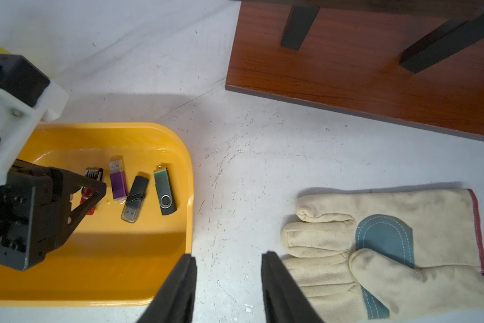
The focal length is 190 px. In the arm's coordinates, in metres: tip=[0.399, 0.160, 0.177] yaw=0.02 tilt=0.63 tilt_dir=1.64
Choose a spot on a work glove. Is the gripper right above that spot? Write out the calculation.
Work glove: pixel (389, 252)
Spot straight below the gripper: (232, 217)
Error right in the image ≈ 0.190 m
Error up in the image ≈ -0.034 m
Image right, in the arm's axes = (cos(yaw), sin(yaw)) = (cos(0.02), sin(0.02)) = (1.000, 0.020)
Image up, in the arm's axes = (-sin(yaw), cos(yaw)) = (-0.020, 1.000)
Move = error right * image right + error up * image up = 0.190 * (1.000, 0.020) + (-0.034) * (-0.020, 1.000) = (0.191, -0.030) m
Goal = tip + move = (0.399, 0.160) + (0.191, -0.030) = (0.590, 0.130) m
Distance to move = sqrt(0.191^2 + (-0.030)^2) = 0.193 m
Lined up (within 0.02 m)? 0.193 >= 0.02, so no
